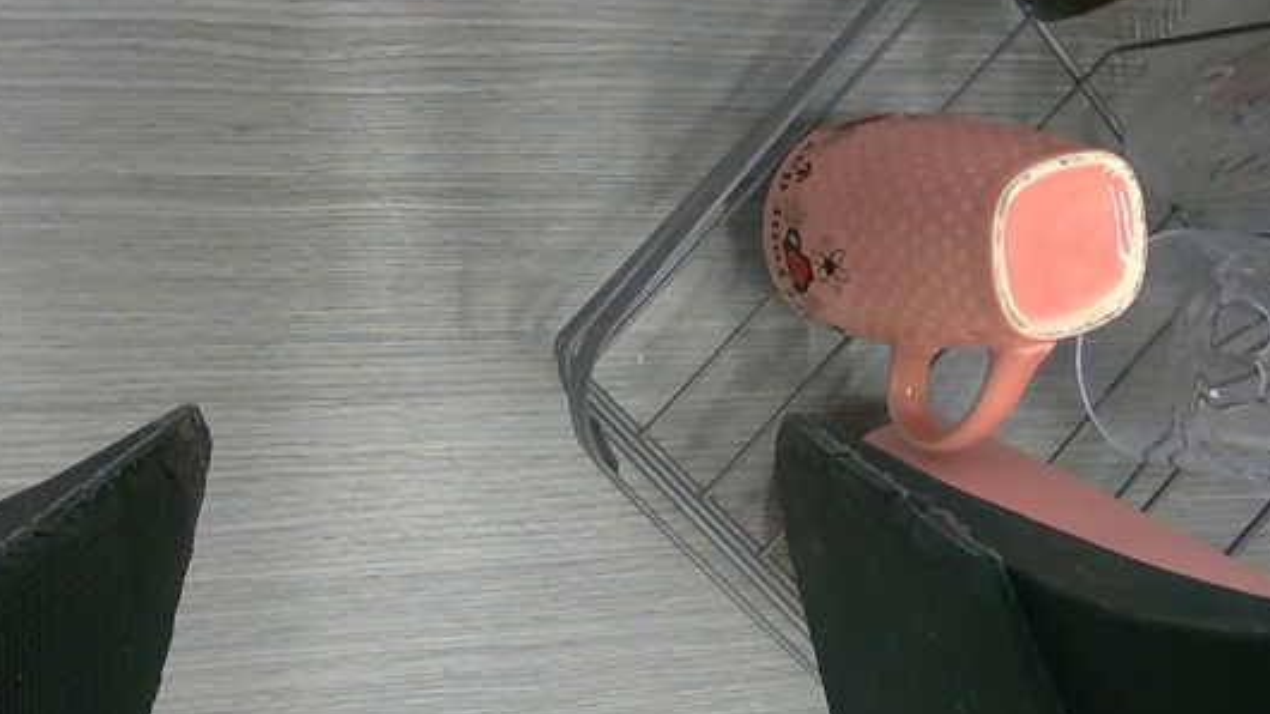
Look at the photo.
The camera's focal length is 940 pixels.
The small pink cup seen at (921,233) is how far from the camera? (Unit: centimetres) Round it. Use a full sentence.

The small pink cup seen at (921,233) has a depth from the camera of 23 cm.

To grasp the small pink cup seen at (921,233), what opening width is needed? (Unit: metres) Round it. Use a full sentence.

The real width of the small pink cup seen at (921,233) is roughly 0.08 m.

